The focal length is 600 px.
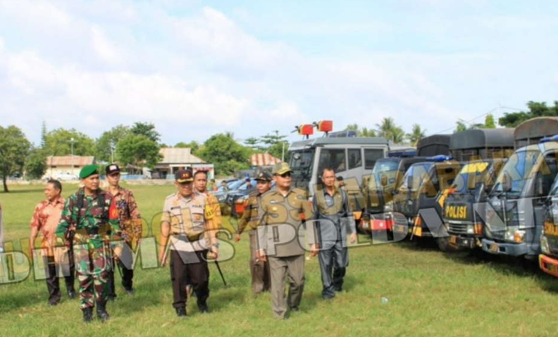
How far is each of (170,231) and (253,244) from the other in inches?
61.7

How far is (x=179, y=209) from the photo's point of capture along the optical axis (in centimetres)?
727

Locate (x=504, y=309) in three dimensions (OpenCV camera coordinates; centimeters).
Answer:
(274, 172, 732)

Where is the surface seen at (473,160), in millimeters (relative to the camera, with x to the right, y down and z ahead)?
(4543, -192, 14144)

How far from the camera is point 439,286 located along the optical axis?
8.74 meters

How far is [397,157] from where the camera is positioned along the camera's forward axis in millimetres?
16001

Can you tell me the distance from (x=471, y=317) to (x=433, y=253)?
5862 millimetres

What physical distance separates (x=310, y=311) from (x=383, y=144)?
1104 cm

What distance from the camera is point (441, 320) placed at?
6811 millimetres

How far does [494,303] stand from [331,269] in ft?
6.99

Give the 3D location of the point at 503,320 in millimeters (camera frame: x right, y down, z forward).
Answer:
(2517, 1706, 6725)

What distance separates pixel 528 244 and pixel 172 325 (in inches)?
220

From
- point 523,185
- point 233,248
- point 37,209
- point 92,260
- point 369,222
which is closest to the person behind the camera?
point 92,260

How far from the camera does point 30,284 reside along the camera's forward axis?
31.5ft

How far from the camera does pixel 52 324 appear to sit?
22.1ft

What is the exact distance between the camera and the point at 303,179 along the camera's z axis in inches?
667

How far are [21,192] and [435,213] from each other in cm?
4900

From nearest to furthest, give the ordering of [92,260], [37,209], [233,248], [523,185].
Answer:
[92,260], [37,209], [523,185], [233,248]

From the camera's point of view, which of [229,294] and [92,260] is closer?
[92,260]

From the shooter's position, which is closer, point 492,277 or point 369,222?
point 492,277

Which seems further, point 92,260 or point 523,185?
point 523,185

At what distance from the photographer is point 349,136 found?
18386 mm

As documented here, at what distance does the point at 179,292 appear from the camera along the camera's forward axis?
719 cm
